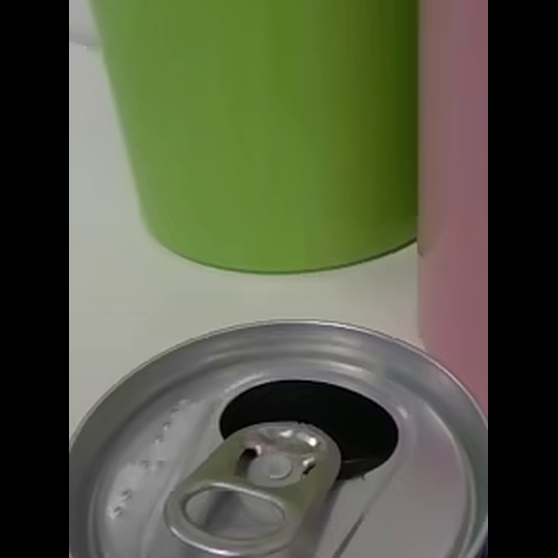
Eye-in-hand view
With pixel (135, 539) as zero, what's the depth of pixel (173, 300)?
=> approximately 22.2cm
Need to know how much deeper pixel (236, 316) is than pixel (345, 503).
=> approximately 20.8cm
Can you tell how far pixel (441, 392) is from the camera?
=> approximately 9.6cm
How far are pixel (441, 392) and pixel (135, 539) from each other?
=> approximately 4.2cm
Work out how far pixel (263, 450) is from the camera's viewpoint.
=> approximately 9.0cm
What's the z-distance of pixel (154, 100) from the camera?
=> approximately 29.1cm
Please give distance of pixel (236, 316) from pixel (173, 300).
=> approximately 3.0cm
